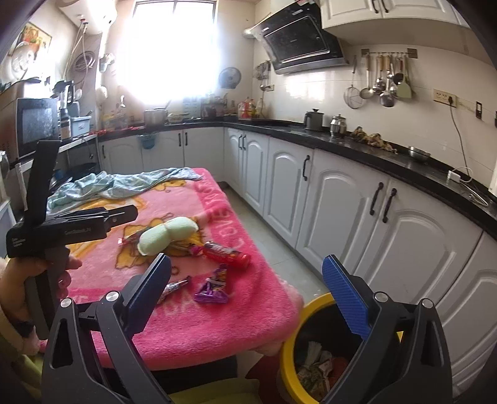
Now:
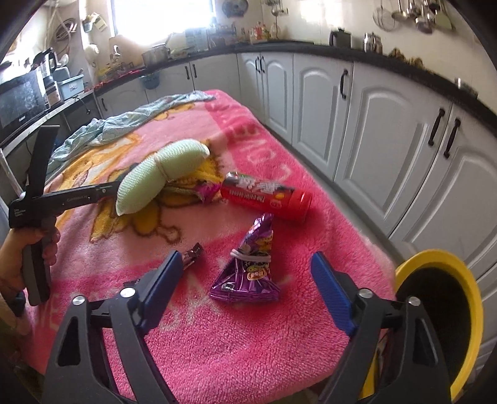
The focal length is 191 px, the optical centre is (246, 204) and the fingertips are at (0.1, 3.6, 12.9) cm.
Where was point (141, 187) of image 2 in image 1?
[156, 242]
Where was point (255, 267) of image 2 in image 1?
[217, 287]
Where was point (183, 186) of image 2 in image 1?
[181, 245]
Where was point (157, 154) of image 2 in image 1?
[166, 223]
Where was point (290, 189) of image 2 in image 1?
[238, 252]
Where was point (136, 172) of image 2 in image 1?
[152, 232]
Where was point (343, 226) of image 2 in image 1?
[267, 272]
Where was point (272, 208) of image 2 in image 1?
[228, 261]
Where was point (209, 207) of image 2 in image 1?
[195, 258]
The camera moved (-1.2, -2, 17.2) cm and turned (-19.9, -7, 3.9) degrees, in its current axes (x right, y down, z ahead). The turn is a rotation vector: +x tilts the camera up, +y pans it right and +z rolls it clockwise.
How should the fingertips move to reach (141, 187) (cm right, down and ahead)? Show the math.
Same point in image 1: (156, 242)
Lens distortion: large, but it has little effect on this depth
Without the rotation = (156, 242) rotated by (19.9, 7, -3.9) degrees = (185, 180)
Parallax in x = 185 - 141 = 44 px
Pixels from centre = 185 - 246 = -61 px
Depth = (focal length · move right - pixels from centre · move ahead) / parallax = (191 · (-1.2) - (-61) · 17.2) / 44 = (-229.2 - (-1049.2)) / 44 = 820 / 44 = 18.6 cm
Right of the camera ≈ -11.6 cm
Down from the camera ≈ -1.8 cm
Offset = (right, down, depth) - fingertips = (-11.6, -1.8, 18.6) - (0.1, 3.6, 12.9) = (-11.7, -5.4, 5.7) cm
Between the fingers? no
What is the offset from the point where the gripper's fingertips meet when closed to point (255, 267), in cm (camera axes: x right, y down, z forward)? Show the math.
Same point in image 1: (217, 287)
Lens distortion: too large to triangulate
Estimated depth ≈ 14.0 cm
Right of the camera ≈ 0.7 cm
Down from the camera ≈ 4.9 cm
Offset = (right, down, depth) - fingertips = (0.7, 4.9, 14.0) - (0.1, 3.6, 12.9) = (0.6, 1.3, 1.1) cm
Between the fingers? maybe
